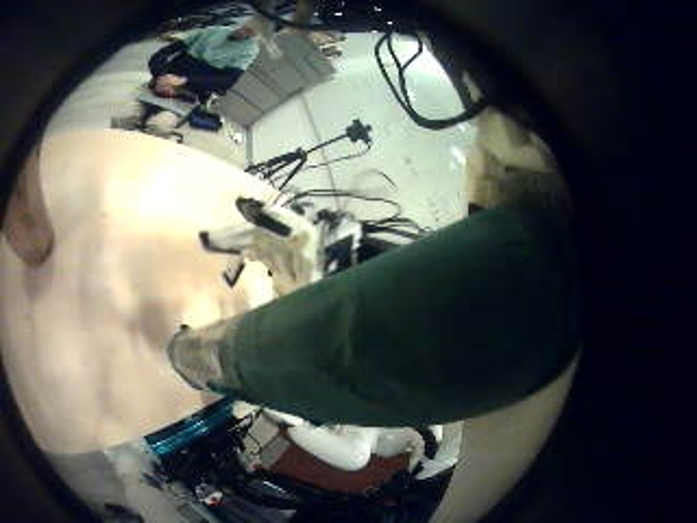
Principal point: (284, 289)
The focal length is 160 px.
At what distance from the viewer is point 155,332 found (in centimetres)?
28.5

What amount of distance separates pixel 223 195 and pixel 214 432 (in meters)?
0.783

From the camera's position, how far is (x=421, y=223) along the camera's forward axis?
2.592ft

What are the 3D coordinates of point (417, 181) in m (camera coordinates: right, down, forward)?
(0.852, -0.717, 0.755)

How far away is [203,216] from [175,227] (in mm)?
97

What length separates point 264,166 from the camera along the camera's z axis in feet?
2.591

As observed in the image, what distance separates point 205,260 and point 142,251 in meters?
0.166

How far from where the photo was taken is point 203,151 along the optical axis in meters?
1.077

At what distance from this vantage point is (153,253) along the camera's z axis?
297 mm

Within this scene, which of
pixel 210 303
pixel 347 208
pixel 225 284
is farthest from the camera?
pixel 347 208

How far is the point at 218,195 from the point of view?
45.8 cm

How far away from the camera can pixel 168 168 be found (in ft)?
1.024

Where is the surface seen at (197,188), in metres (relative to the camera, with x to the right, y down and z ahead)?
(-0.267, -0.301, 0.391)

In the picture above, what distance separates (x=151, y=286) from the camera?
289mm

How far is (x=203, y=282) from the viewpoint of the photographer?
1.315 feet

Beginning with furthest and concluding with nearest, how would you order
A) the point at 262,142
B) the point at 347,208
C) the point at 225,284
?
the point at 262,142
the point at 347,208
the point at 225,284

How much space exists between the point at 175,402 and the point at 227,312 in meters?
0.275

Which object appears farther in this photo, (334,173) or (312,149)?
(334,173)

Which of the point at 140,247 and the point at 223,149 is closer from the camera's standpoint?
the point at 140,247

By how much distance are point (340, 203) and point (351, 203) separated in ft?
0.278

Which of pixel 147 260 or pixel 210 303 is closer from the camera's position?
pixel 147 260

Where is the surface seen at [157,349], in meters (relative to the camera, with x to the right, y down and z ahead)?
(-0.282, 0.129, 0.282)

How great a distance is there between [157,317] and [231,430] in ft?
1.562
